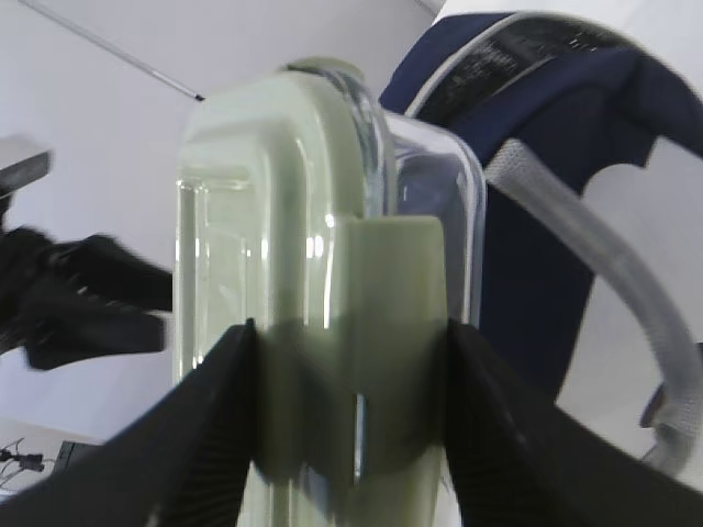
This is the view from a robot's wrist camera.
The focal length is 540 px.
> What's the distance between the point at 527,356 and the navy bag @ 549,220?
Roughly 61mm.
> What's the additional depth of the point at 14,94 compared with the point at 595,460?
Around 932mm deeper.
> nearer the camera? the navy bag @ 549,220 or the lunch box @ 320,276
The lunch box is in front.
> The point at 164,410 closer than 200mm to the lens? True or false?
true
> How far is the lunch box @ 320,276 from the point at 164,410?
The distance is about 33mm.
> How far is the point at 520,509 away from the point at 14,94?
Roughly 1175mm.
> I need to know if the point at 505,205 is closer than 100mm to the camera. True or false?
false
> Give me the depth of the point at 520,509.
68mm.
